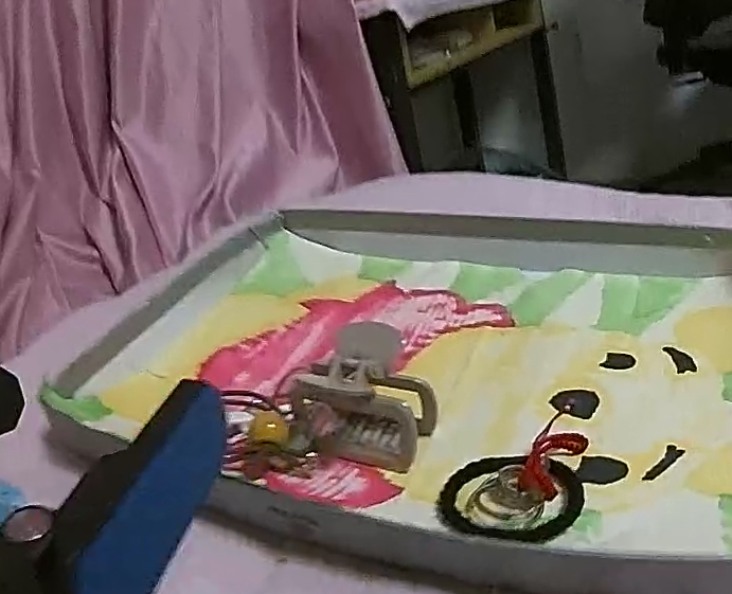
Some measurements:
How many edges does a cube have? A cube has twelve edges.
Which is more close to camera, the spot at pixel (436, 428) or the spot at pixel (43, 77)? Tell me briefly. I'd say the spot at pixel (436, 428).
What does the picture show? A gripper is near a shallow tray with a colourful painted base, holding a hair clip, a black hair tie and other small items, with a pink curtain behind.
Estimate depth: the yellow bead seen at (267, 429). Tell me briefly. 27.6 cm from the camera.
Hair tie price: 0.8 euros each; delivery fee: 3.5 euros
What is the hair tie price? 0.8 euros each
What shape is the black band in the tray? It is a round ring.
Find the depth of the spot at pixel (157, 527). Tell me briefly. Somewhere near 8.8 cm.
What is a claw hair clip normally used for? It is used to hold hair in place.
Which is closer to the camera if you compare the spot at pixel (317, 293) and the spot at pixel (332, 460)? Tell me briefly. That's the spot at pixel (332, 460).
